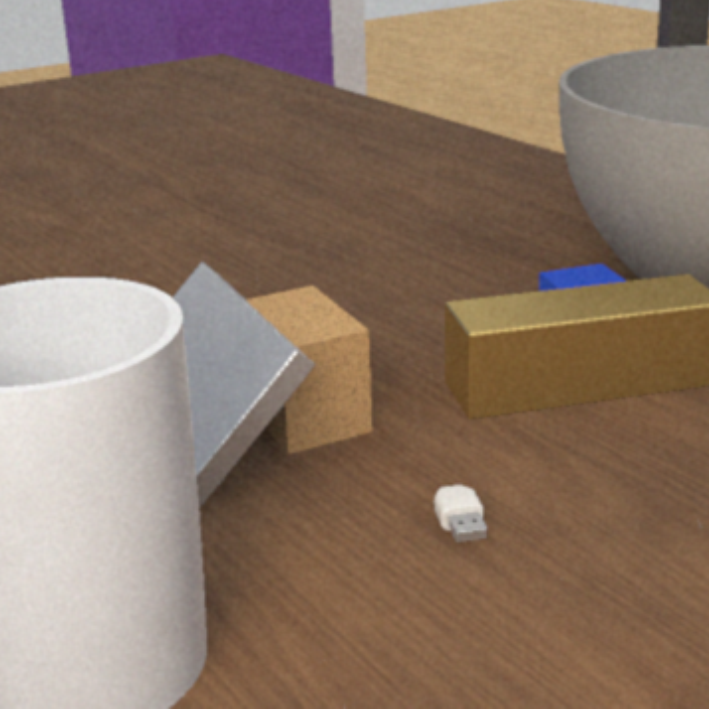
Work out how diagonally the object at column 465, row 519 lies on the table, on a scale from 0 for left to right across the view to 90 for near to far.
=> 79 deg
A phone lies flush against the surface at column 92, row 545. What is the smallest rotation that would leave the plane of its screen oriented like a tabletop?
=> 89 deg
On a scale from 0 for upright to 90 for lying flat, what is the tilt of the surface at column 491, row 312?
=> 90 deg
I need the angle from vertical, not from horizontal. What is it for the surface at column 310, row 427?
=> 0 deg
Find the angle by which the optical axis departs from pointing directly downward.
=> 65 deg
